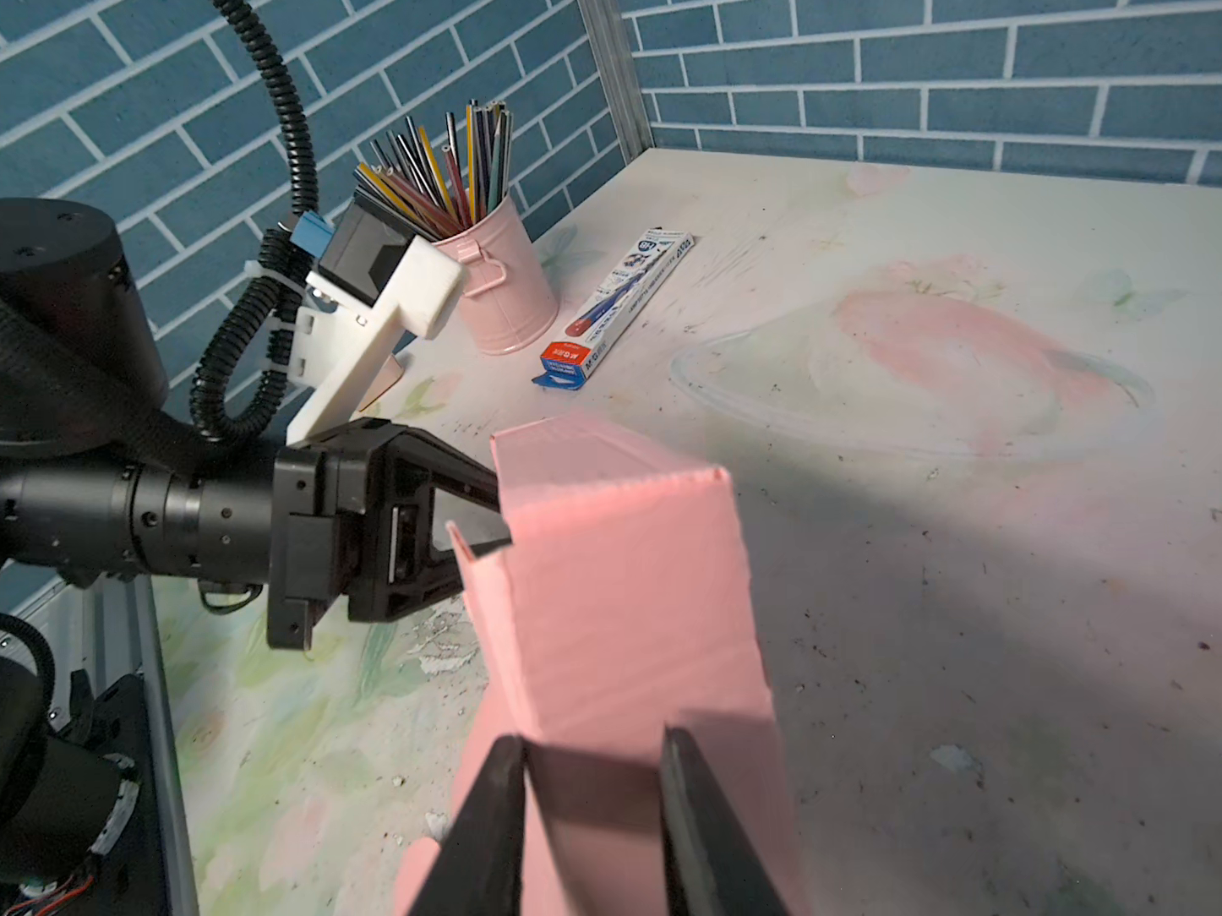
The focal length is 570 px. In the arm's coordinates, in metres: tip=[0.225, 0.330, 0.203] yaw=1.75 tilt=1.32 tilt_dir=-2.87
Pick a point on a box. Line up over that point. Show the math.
Box: pixel (579, 347)
Where the gripper would land: (578, 760)
Gap right in the image ~ -0.057 m
Gap up in the image ~ 0.365 m
Image right, in the arm's axes = (cos(yaw), sin(yaw)) = (cos(1.75), sin(1.75)) = (-0.178, 0.984)
Image up, in the arm's axes = (-sin(yaw), cos(yaw)) = (-0.984, -0.178)
Move = gap right * image right + gap up * image up = -0.057 * (-0.178, 0.984) + 0.365 * (-0.984, -0.178) = (-0.349, -0.121) m
Goal = tip + move = (0.225, 0.330) + (-0.349, -0.121) = (-0.124, 0.209) m
Length of the move = sqrt((-0.349)**2 + (-0.121)**2) = 0.369 m
Already lined up (within 0.02 m)? 0.369 >= 0.02, so no
